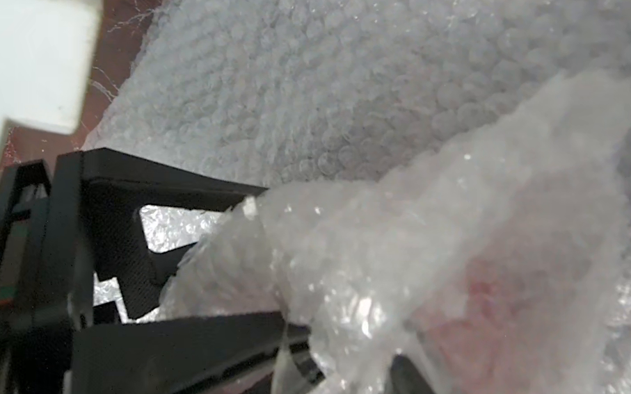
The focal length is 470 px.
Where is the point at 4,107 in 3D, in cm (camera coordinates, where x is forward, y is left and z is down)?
(8.3, 5.9, -1.6)

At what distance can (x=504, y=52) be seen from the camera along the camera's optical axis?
0.175 metres

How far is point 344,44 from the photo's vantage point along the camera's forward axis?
0.206 m

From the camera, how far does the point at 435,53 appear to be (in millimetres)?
187

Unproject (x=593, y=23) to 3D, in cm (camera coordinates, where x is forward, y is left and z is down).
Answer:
(16.2, -9.3, -5.6)

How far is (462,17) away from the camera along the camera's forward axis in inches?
7.07

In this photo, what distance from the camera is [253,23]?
0.226 metres

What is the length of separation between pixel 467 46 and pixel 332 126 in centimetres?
6.3

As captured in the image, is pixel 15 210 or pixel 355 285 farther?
pixel 15 210

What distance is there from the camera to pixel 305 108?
0.217 metres

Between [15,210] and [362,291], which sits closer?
[362,291]

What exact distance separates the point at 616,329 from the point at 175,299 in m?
0.143

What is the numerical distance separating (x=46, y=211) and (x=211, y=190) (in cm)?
5.4

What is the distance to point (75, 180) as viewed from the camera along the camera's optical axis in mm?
146

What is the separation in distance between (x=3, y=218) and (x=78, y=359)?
0.059 m

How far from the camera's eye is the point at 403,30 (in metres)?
0.192

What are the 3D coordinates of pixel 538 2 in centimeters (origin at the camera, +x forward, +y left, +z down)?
(16.8, -7.9, -6.6)

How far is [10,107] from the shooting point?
3.27 inches

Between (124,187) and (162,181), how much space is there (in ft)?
0.043

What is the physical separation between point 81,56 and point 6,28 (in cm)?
1.3
